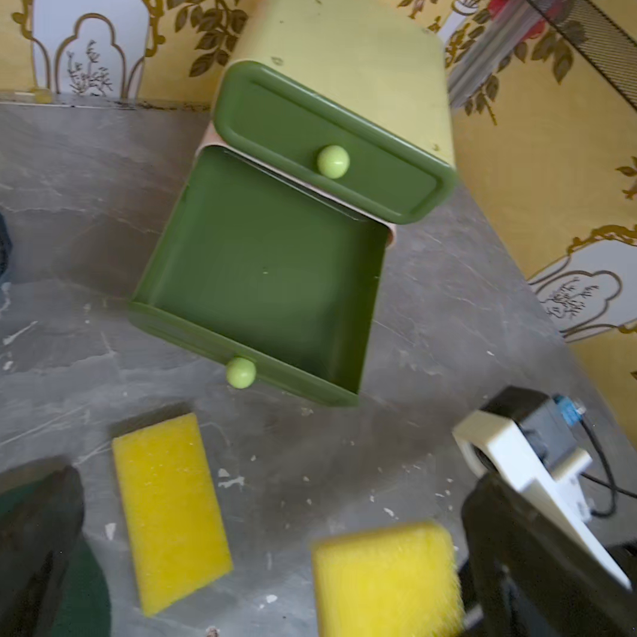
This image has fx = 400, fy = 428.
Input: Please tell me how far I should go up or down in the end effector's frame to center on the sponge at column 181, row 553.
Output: down: 8.9 inches
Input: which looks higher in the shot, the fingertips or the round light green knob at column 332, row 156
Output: the round light green knob at column 332, row 156
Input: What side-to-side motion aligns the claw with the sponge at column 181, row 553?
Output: left: 2.5 inches
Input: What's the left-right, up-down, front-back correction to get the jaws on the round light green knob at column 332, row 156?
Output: right: 2.0 inches, up: 0.8 inches and forward: 9.6 inches
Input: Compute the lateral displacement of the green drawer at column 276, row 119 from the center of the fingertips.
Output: right: 0.3 inches
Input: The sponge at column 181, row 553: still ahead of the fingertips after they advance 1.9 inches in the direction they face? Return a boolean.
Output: true
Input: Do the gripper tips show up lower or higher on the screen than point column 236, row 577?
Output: higher
